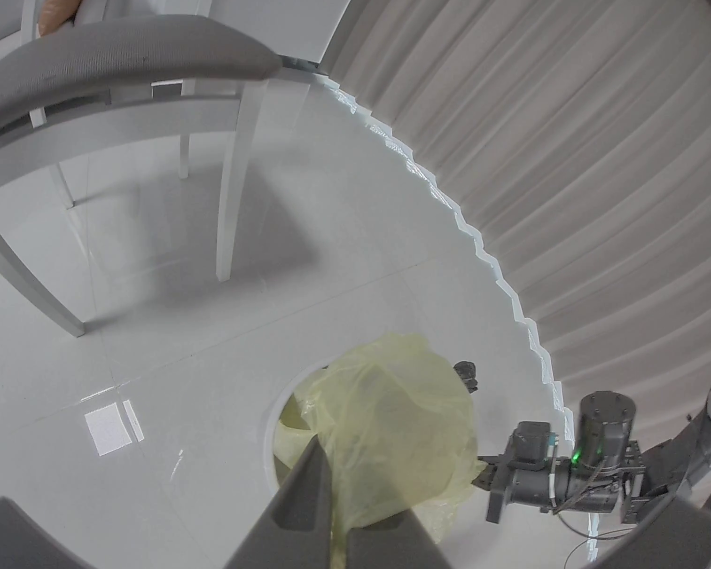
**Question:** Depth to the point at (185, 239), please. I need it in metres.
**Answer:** Estimated at 0.50 metres.

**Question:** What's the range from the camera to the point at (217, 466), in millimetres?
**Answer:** Somewhere near 317 millimetres.

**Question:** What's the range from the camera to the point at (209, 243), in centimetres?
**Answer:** Approximately 53 centimetres.

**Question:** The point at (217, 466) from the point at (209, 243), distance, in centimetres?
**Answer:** It comes to 49 centimetres.

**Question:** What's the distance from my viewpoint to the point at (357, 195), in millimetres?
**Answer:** 913 millimetres.

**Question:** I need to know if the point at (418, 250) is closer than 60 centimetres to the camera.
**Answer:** no

